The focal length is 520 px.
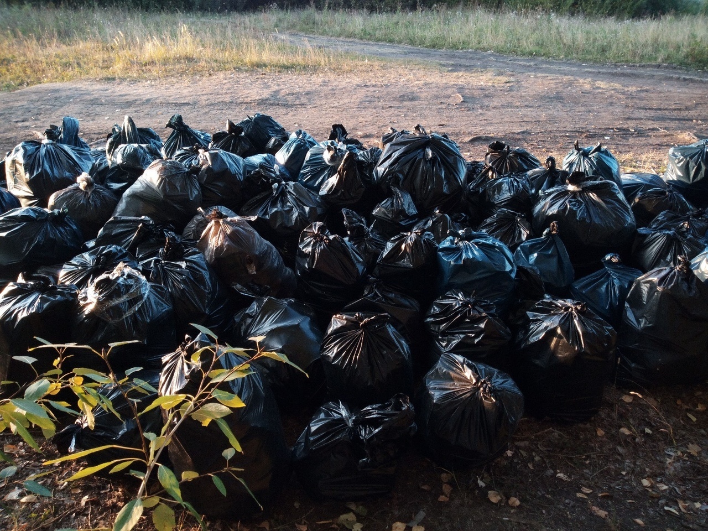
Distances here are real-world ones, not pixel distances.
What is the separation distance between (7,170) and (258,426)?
10.5 feet

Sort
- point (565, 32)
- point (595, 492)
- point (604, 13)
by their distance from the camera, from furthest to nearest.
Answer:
point (604, 13) → point (565, 32) → point (595, 492)

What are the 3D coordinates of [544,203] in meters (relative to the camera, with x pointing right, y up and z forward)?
(1.24, 0.40, 3.40)

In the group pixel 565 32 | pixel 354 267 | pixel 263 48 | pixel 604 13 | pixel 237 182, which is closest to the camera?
pixel 354 267

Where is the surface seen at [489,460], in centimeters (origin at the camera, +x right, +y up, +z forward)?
(59, -84, 226)

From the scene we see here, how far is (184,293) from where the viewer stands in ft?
8.77

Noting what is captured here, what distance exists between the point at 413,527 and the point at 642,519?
1.00m

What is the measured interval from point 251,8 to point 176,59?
1302 centimetres

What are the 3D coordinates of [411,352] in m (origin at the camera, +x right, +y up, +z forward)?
(0.31, -0.47, 2.82)

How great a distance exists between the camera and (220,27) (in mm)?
14984

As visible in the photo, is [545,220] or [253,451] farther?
[545,220]

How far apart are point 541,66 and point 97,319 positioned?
11.6m

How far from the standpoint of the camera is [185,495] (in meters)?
1.98

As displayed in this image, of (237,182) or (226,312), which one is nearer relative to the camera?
(226,312)

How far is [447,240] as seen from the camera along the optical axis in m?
2.98

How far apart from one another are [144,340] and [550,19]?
17507 mm

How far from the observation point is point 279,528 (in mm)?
2119

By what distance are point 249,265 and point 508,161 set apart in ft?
7.33

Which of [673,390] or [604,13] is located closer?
[673,390]

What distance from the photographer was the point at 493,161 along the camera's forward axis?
13.4 feet

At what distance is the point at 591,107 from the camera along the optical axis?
854cm

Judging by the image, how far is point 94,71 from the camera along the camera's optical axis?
1041 cm

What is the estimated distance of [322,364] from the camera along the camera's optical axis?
2.46m
